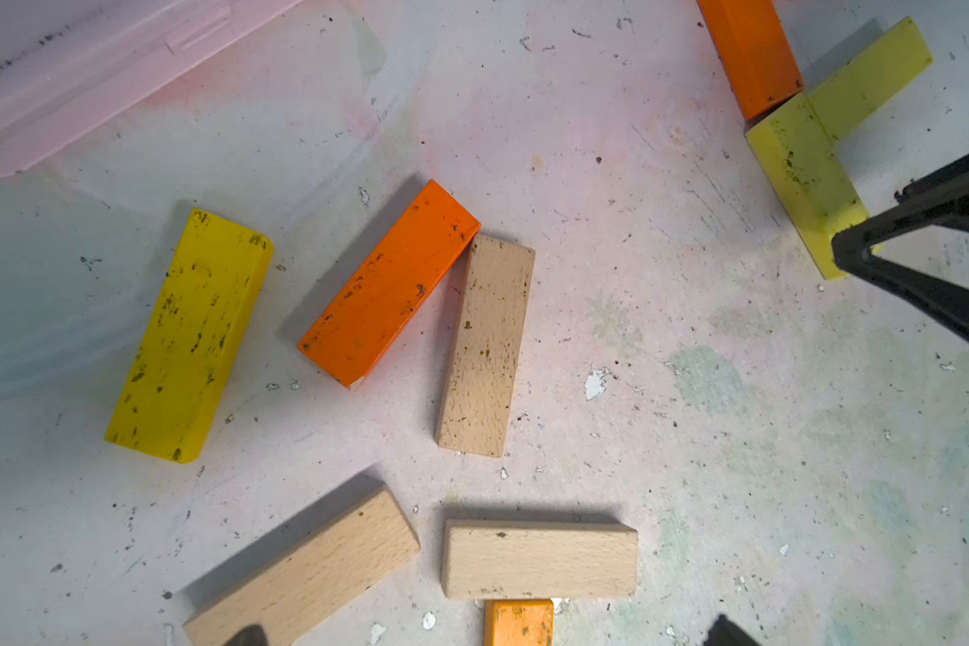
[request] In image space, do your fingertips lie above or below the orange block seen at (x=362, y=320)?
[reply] below
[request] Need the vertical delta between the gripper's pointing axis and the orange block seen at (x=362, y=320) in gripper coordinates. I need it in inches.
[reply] up 0.8 inches
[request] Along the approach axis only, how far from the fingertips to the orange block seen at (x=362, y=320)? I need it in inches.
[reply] 4.5 inches
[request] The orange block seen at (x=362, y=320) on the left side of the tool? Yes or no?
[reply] yes
